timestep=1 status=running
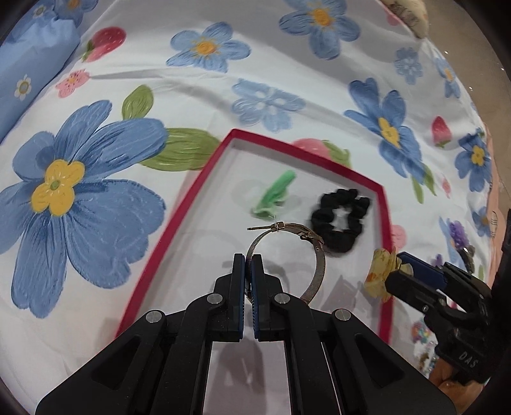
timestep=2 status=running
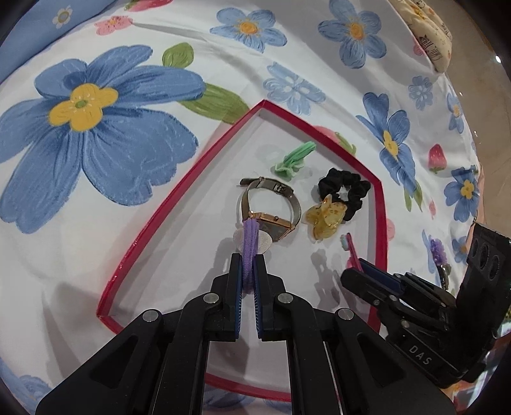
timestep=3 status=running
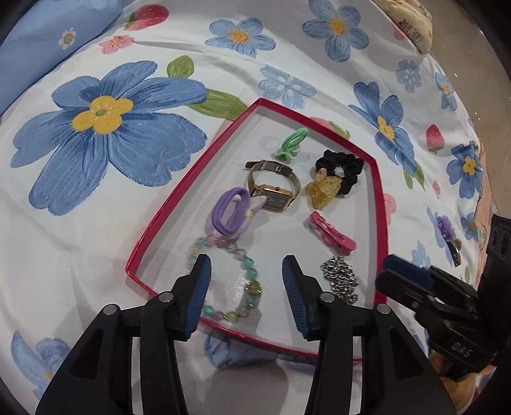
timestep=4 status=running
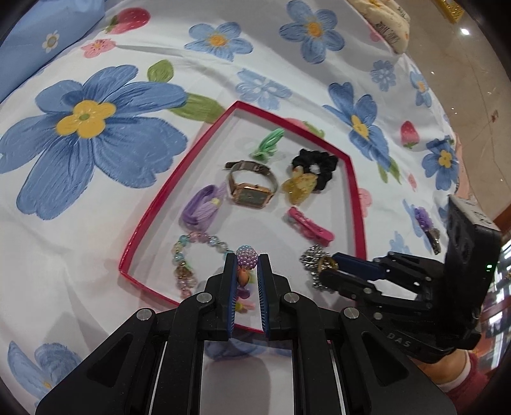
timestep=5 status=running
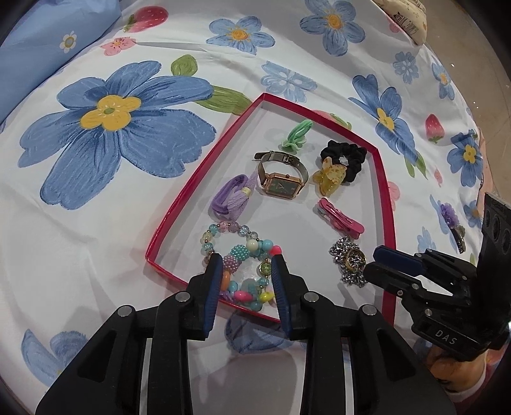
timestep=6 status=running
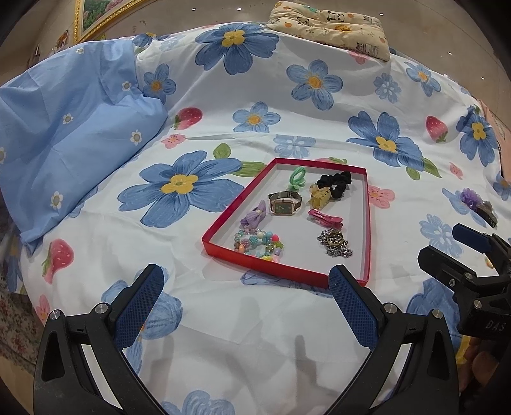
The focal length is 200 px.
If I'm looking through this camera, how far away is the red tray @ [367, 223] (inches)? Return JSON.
{"result_in": 9.6}
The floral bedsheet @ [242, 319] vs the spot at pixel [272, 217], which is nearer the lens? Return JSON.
{"result": "floral bedsheet @ [242, 319]"}
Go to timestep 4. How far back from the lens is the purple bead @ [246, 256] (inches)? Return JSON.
{"result_in": 5.0}
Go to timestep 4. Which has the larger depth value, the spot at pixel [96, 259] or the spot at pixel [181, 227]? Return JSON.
{"result": "spot at pixel [181, 227]"}
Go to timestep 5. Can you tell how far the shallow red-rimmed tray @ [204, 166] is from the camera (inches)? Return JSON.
{"result_in": 6.6}
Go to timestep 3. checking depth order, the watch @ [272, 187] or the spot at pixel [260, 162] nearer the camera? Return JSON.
{"result": "watch @ [272, 187]"}
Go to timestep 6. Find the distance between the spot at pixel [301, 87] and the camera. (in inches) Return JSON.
{"result_in": 19.6}
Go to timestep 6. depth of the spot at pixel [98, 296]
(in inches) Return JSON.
{"result_in": 7.5}
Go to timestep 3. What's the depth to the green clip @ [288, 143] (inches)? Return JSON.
{"result_in": 8.9}
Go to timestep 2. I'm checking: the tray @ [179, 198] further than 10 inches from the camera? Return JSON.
{"result": false}
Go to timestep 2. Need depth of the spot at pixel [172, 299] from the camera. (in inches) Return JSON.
{"result_in": 4.5}
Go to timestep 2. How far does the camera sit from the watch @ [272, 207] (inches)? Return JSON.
{"result_in": 7.2}
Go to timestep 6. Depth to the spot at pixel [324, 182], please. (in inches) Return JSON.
{"result_in": 13.7}
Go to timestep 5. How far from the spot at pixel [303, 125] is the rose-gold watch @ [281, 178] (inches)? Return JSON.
{"result_in": 3.7}
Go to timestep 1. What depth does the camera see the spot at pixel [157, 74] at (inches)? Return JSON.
{"result_in": 9.2}
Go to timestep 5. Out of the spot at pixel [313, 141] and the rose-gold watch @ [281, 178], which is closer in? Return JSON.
{"result": "rose-gold watch @ [281, 178]"}
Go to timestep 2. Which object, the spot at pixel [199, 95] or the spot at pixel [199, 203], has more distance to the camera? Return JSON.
{"result": "spot at pixel [199, 95]"}
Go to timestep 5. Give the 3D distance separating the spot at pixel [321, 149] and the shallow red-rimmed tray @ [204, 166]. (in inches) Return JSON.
{"result_in": 7.1}
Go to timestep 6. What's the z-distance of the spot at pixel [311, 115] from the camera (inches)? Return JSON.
{"result_in": 21.2}
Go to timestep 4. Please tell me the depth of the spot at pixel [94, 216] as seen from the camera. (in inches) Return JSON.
{"result_in": 4.9}
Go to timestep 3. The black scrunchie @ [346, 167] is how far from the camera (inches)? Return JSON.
{"result_in": 9.3}
